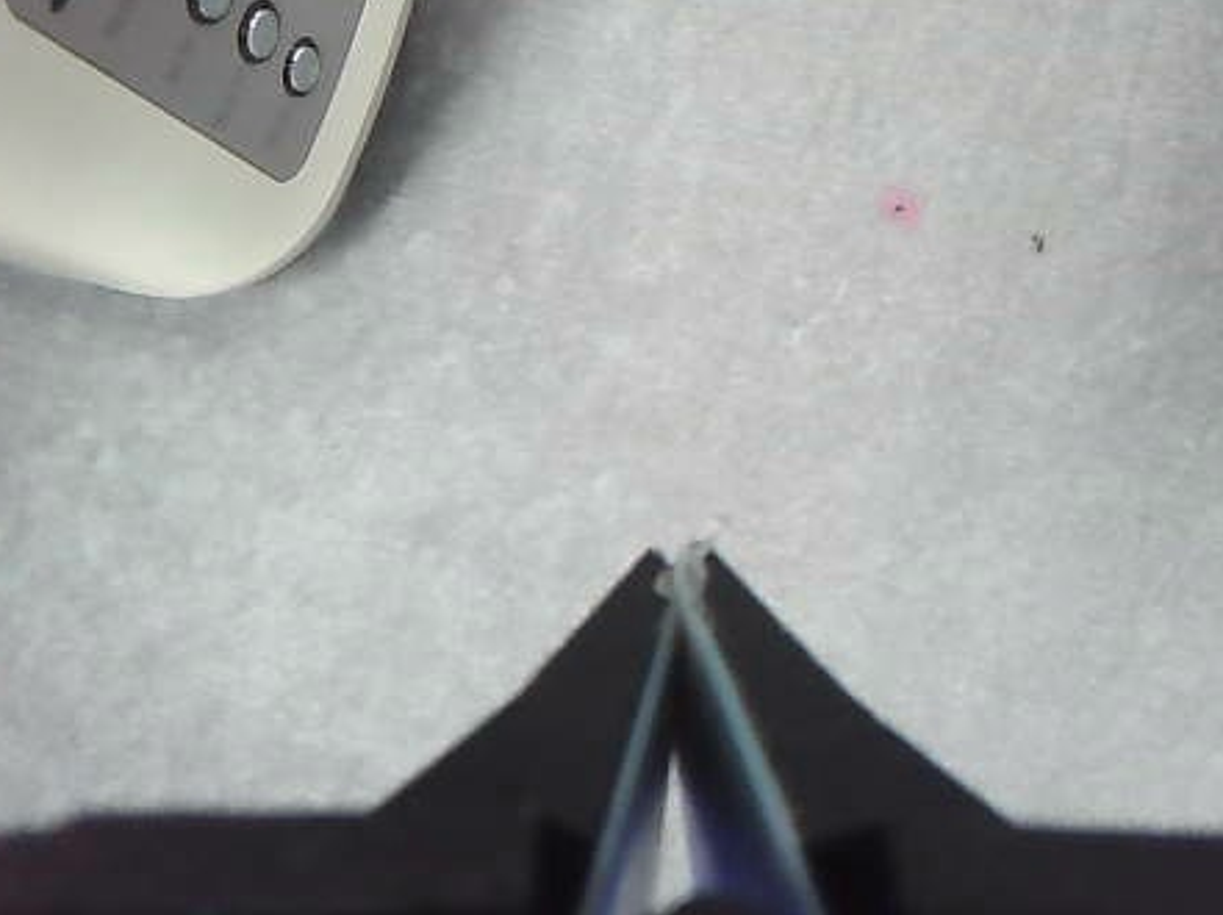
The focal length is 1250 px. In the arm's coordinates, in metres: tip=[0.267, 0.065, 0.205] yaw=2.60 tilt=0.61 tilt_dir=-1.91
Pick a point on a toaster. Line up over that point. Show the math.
Toaster: at (95, 34)
Going straight down, the gripper lands at: (793, 603)
Gap right in the image ≈ -0.119 m
Gap up in the image ≈ 0.099 m
Image right, in the arm's axes = (cos(yaw), sin(yaw)) = (cos(2.60), sin(2.60)) = (-0.857, 0.516)
Image up, in the arm's axes = (-sin(yaw), cos(yaw)) = (-0.516, -0.857)
Move = gap right × image right + gap up × image up = -0.119 × (-0.857, 0.516) + 0.099 × (-0.516, -0.857) = (0.051, -0.146) m
New position = tip + move = (0.267, 0.065) + (0.051, -0.146) = (0.318, -0.081) m
Distance to move = √(0.051² + (-0.146)²) = 0.155 m
Lined up before the move (within 0.02 m)? 0.155 ≥ 0.02, so no
